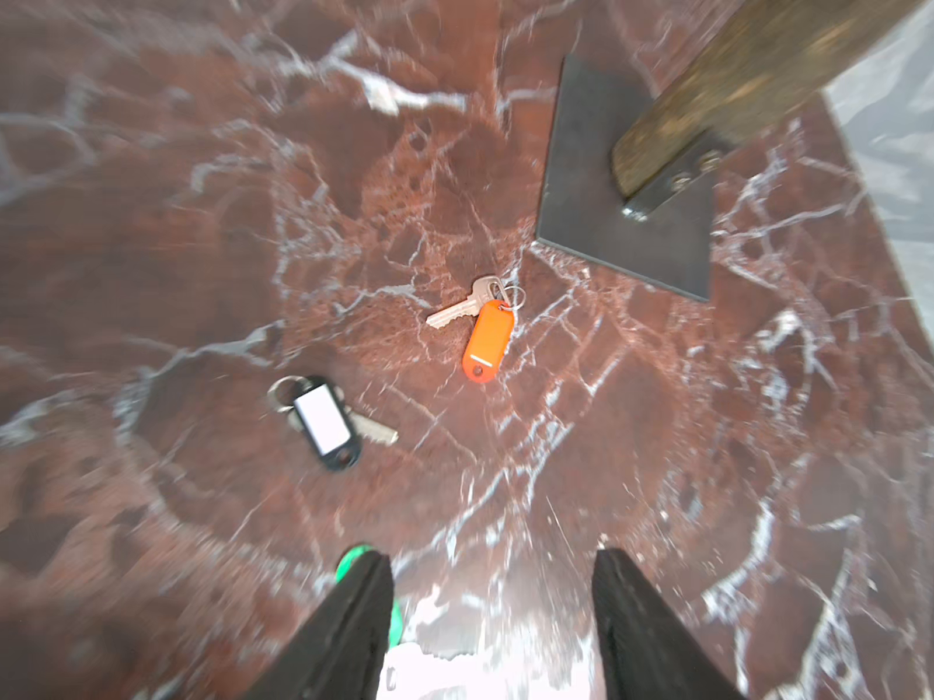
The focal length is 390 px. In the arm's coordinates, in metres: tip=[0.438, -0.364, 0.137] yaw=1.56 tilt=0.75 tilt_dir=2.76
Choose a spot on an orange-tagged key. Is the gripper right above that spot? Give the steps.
Orange-tagged key: pixel (487, 339)
Going straight down, the gripper lands at: (419, 500)
Gap right in the picture ≈ 0.036 m
Gap up in the picture ≈ 0.084 m
Picture right, in the arm's axes = (cos(yaw), sin(yaw)) = (cos(1.56), sin(1.56)) = (0.011, 1.000)
Picture up, in the arm's axes = (-sin(yaw), cos(yaw)) = (-1.000, 0.011)
Move = gap right · picture right + gap up · picture up = 0.036 · (0.011, 1.000) + 0.084 · (-1.000, 0.011) = (-0.084, 0.037) m
Goal = tip + move = (0.438, -0.364) + (-0.084, 0.037) = (0.354, -0.327) m
Length of the move = √((-0.084)² + 0.037²) = 0.092 m
Lined up (within 0.02 m)? 0.092 ≥ 0.02, so no
